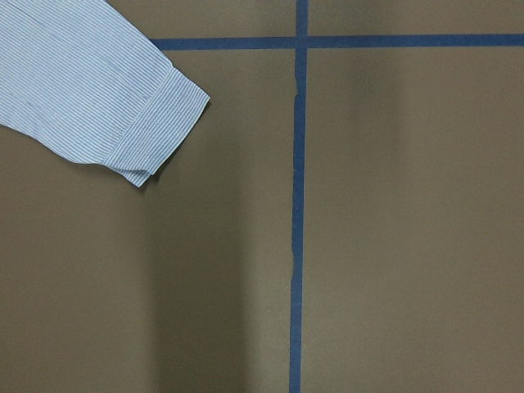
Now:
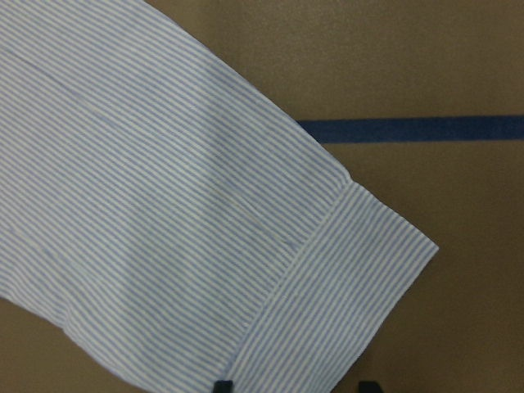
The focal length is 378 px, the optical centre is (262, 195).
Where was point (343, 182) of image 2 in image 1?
[169, 67]
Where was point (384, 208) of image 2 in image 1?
[188, 80]
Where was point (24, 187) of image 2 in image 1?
[17, 71]
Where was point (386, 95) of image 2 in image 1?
[189, 26]
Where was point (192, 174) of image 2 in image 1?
[99, 64]
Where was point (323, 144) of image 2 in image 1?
[161, 49]
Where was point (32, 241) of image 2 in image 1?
[22, 99]
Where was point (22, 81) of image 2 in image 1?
[14, 17]
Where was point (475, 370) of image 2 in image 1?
[228, 155]
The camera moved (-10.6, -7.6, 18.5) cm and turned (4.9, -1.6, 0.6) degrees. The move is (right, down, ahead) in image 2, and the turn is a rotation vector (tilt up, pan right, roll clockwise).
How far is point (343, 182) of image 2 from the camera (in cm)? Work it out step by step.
In image 1: (169, 67)
Lens distortion: small
Without the rotation = (169, 67) rotated by (-4.9, 1.6, -0.6) degrees = (181, 104)
Shift in x = 181 - 343 = -162 px
Pixels from centre = 181 - 262 = -81 px
Depth = (focal length · move right - pixels from centre · move ahead) / shift = (378 · (-10.6) - (-81) · 18.5) / (-162) = (-4006.8 - (-1498.5)) / (-162) = -2508.3 / (-162) = 15.5 cm
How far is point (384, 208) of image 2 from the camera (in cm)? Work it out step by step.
In image 1: (188, 80)
Lens distortion: small
Without the rotation = (188, 80) rotated by (-4.9, 1.6, -0.6) degrees = (199, 116)
Shift in x = 199 - 384 = -185 px
Pixels from centre = 199 - 262 = -63 px
Depth = (focal length · move right - pixels from centre · move ahead) / shift = (378 · (-10.6) - (-63) · 18.5) / (-185) = (-4006.8 - (-1165.5)) / (-185) = -2841.3 / (-185) = 15.4 cm
